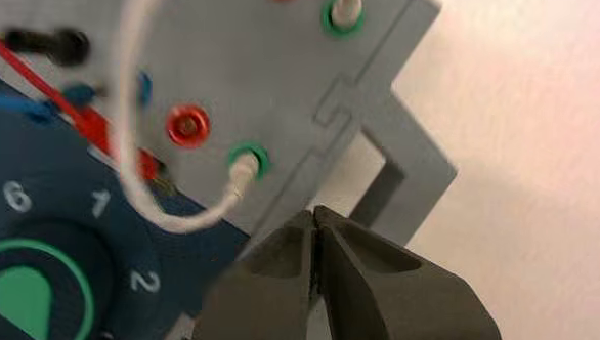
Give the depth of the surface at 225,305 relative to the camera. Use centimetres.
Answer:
approximately 7.6 centimetres
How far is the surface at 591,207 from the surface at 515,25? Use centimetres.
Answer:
approximately 8.0 centimetres
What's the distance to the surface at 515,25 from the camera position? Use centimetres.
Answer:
approximately 17.0 centimetres
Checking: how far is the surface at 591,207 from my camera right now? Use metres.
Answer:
approximately 0.181 metres
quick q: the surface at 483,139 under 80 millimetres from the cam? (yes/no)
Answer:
no
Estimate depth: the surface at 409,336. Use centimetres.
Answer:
approximately 7.2 centimetres
